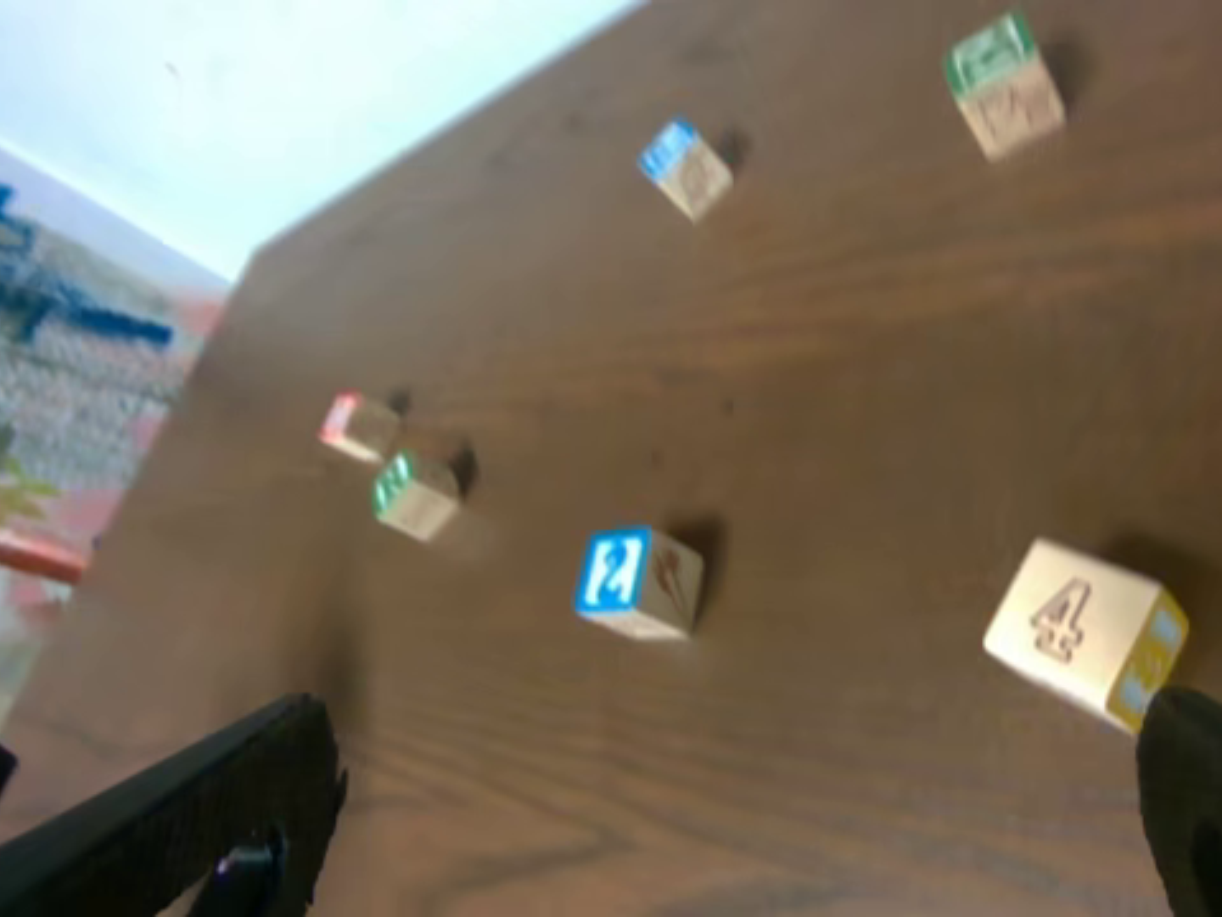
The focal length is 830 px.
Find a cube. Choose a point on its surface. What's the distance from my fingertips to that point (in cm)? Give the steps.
Where the fingertips would meet: at (723, 758), depth ≈ 9.5 cm
Cube: at (1085, 632), depth ≈ 18.2 cm
Ahead = object depth − fingertip depth = 18.2 − 9.5 = 8.7 cm
Right of the fingertips ≈ 8.0 cm
Down from the fingertips ≈ 0.4 cm
Straight-line distance = √(ahead² + right² + down²) = √(8.7² + 8.0² + 0.4²) = 11.8 cm
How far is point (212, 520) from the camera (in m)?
0.64
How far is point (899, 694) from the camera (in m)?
0.23
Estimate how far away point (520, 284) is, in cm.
49.7
